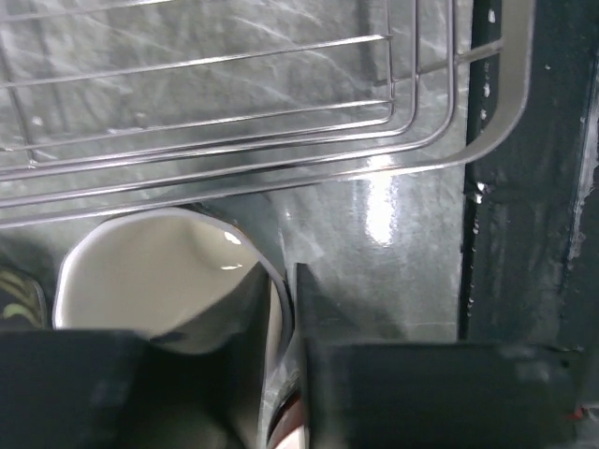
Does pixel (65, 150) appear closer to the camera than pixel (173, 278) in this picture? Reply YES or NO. NO
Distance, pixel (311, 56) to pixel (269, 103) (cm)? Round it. roughly 4 cm
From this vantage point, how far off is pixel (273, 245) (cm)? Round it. About 23 cm.
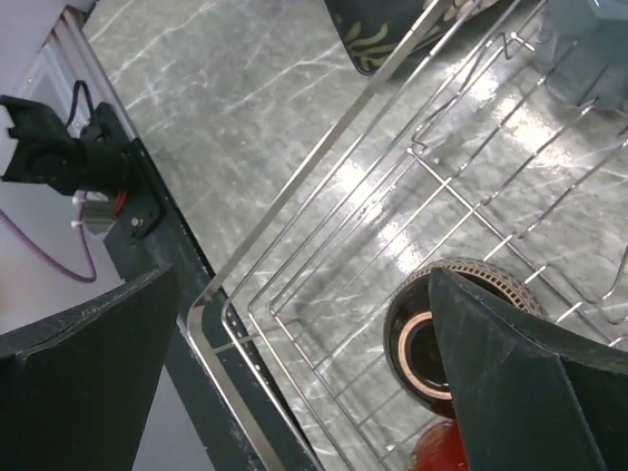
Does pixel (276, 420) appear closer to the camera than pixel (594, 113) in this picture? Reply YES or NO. NO
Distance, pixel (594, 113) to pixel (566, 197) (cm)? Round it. roughly 6 cm
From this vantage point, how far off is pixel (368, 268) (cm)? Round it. About 39 cm.
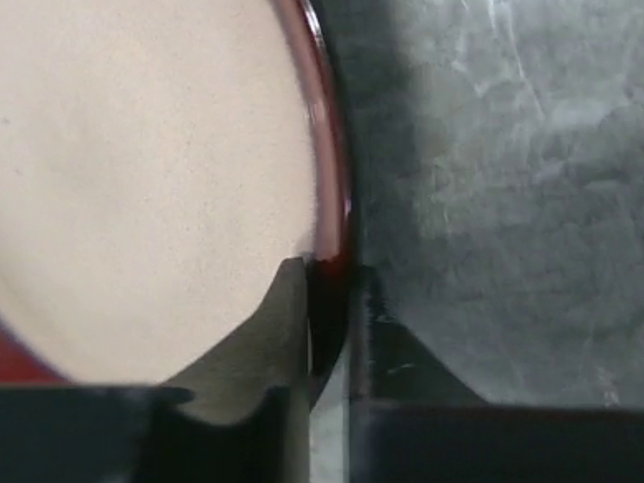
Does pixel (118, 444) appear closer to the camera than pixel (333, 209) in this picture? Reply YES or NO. YES
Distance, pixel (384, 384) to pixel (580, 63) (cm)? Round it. roughly 7 cm
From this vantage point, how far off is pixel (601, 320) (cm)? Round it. About 13 cm.
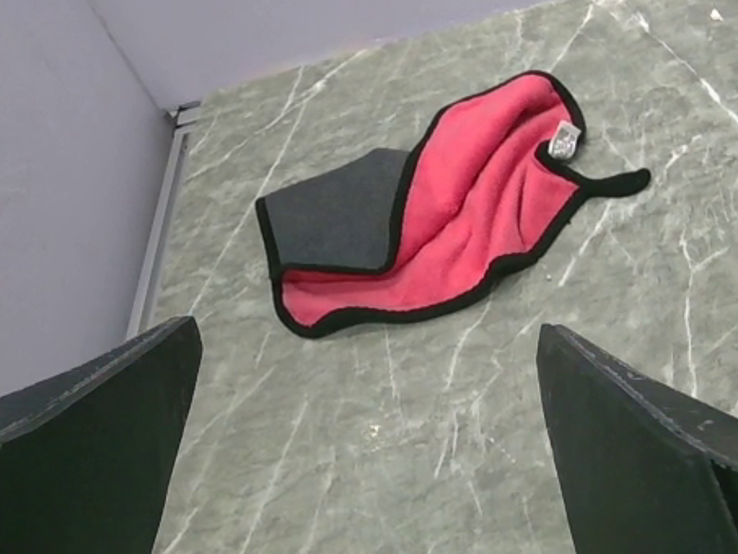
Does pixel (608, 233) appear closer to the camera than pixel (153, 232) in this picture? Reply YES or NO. YES
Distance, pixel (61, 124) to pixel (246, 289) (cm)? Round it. roughly 21 cm
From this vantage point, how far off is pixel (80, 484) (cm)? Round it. About 10 cm.
